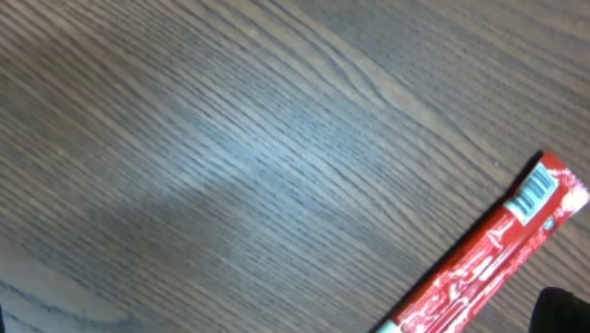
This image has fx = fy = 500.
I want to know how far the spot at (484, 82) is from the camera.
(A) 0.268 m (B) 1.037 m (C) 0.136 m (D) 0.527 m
A
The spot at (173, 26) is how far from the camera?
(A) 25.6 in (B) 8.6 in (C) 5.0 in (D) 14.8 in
B
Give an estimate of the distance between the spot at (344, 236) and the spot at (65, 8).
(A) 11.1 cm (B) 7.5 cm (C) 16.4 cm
C
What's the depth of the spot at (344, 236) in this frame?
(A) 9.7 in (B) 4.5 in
A
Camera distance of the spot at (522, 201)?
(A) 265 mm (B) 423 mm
A
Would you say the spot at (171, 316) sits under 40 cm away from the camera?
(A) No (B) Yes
B
